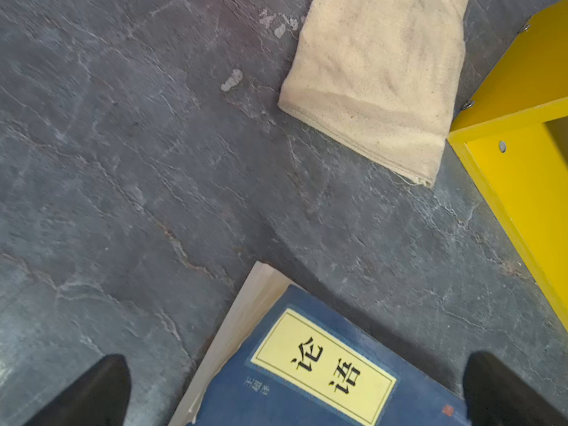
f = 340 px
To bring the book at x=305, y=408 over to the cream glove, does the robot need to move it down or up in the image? up
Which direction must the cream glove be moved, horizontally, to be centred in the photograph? left
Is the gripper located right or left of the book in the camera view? left
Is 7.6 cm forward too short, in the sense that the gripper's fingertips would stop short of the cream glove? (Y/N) Y
